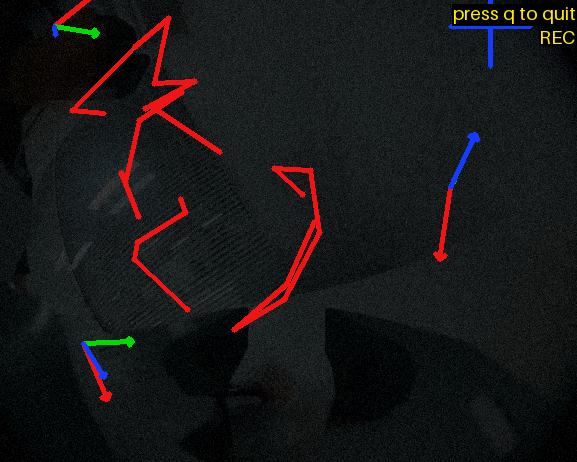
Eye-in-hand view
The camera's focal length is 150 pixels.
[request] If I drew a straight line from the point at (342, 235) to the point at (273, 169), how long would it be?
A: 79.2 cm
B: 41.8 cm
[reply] B: 41.8 cm
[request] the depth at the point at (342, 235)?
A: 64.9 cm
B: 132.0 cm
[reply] A: 64.9 cm
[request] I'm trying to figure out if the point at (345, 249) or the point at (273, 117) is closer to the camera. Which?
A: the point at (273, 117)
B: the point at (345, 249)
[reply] A: the point at (273, 117)
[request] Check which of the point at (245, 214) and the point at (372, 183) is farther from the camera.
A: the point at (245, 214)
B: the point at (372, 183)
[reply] A: the point at (245, 214)
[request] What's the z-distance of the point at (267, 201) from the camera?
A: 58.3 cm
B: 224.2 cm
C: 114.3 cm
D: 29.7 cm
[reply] A: 58.3 cm
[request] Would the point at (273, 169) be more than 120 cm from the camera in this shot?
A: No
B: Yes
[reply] A: No
